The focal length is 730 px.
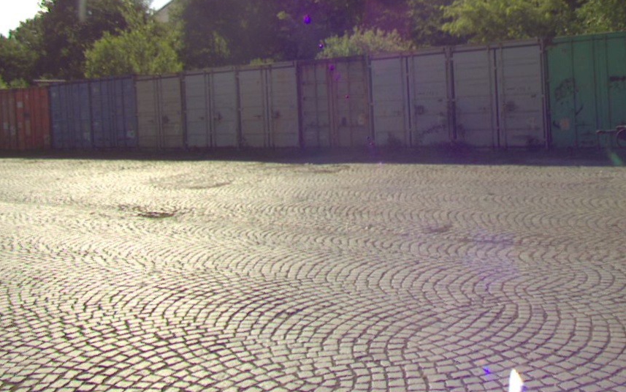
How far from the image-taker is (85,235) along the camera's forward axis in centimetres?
935

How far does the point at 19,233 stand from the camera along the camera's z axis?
10.0 meters

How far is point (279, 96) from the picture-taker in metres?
21.1

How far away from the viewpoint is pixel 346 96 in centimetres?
1952

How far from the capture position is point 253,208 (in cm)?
1163

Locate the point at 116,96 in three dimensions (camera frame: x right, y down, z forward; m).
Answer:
(-6.88, -3.43, 25.79)

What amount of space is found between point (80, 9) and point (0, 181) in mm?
44216

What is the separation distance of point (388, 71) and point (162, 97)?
8974 millimetres

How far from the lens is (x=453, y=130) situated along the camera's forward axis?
1764cm

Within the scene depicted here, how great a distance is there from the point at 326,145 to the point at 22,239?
11.4 meters

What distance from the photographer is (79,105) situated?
27202mm

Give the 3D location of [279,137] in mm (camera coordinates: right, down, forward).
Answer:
(-967, -1653, 21300)

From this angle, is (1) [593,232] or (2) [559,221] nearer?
(1) [593,232]

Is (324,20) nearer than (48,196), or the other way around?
(48,196)

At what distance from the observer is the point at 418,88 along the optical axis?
59.5ft

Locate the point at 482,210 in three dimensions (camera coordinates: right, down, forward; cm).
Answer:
(226, 19, 967)

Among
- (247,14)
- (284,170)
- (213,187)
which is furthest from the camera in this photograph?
(247,14)

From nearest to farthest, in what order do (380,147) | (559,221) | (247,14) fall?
(559,221)
(380,147)
(247,14)

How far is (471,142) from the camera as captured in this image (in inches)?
685

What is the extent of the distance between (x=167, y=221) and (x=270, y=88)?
10773 mm

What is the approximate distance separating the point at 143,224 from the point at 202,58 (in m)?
41.6

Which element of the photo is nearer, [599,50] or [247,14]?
[599,50]

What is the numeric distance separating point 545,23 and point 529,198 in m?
13.2
